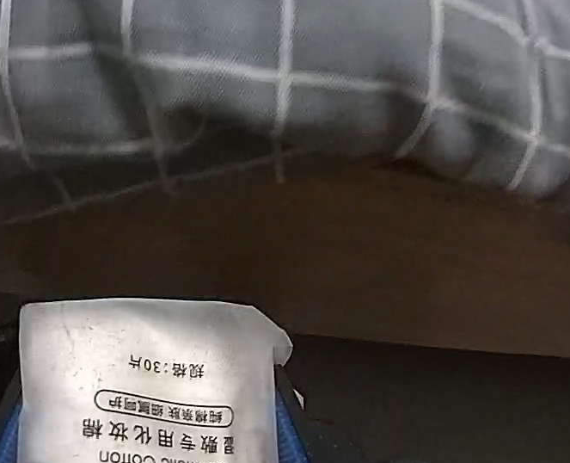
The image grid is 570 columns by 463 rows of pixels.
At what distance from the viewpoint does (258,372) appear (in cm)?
11.3

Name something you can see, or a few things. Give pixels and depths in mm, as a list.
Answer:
- white cosmetic-cotton packet [143, 421]: 99 mm

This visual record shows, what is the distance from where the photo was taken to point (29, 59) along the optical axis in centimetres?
15.1

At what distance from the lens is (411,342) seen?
0.36m

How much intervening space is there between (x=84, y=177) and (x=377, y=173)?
5.01 inches

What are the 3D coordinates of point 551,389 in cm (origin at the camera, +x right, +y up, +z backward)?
(37.9, -20.5, -64.3)

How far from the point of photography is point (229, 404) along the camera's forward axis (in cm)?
10.7

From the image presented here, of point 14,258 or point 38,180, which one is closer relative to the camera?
point 38,180

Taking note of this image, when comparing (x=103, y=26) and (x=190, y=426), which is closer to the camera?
(x=190, y=426)

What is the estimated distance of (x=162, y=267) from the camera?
0.29 metres

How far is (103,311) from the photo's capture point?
0.359 feet

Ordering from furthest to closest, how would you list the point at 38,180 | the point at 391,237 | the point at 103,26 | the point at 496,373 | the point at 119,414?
the point at 496,373 > the point at 391,237 > the point at 38,180 > the point at 103,26 > the point at 119,414

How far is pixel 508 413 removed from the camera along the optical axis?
1.999ft

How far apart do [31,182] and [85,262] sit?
80 mm

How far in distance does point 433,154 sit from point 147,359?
12.2 centimetres

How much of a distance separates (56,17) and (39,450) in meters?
0.13

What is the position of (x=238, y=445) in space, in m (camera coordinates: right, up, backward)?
(-0.008, -0.044, -0.103)

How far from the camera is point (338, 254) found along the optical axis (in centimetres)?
27.4
